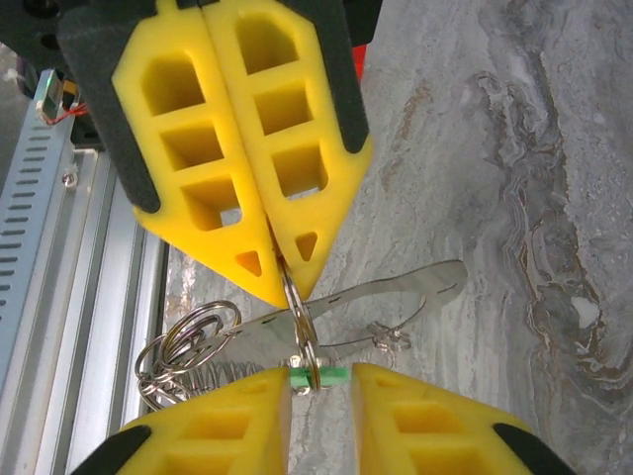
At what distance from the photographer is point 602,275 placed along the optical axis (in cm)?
27.6

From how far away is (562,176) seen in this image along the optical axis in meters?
0.310

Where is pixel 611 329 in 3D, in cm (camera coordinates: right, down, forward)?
(20.0, 6.2, 26.1)

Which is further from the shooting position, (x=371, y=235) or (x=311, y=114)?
(x=371, y=235)

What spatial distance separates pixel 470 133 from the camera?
32.7 cm

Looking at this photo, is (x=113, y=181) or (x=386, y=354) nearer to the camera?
(x=386, y=354)

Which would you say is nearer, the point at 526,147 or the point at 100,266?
the point at 100,266

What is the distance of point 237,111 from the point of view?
2.97 inches

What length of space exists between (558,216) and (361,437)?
0.936 ft

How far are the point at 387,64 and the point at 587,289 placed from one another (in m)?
0.251

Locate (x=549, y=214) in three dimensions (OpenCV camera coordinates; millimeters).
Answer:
(179, -18, 296)

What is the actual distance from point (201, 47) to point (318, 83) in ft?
0.076

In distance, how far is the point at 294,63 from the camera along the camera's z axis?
2.95 inches

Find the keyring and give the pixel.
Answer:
[301,308]

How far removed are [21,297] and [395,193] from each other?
282 mm

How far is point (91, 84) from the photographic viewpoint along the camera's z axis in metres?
0.072

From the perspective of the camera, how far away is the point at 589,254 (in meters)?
0.283

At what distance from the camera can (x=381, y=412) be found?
0.068 metres
